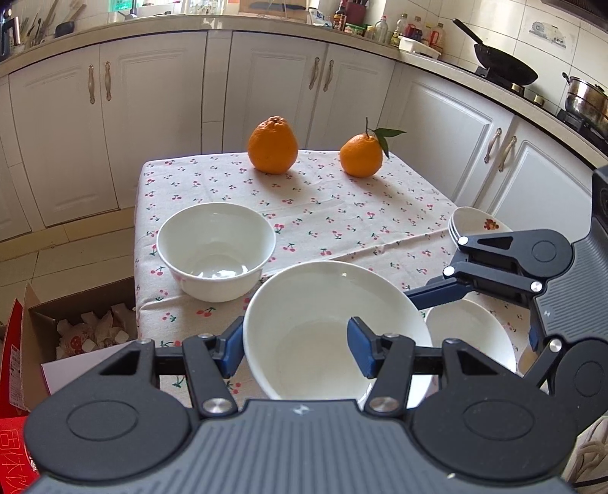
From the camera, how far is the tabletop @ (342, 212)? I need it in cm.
I'd say 41.2 centimetres.

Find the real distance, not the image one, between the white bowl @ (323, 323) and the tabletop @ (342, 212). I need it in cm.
Close to 26.3 centimetres.

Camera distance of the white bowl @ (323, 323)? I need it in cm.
Depth: 17.6 centimetres.

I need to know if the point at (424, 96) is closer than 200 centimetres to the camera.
yes

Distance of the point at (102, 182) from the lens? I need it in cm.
Its depth is about 87.5 centimetres.

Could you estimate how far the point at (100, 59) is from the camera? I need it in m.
0.568 metres.

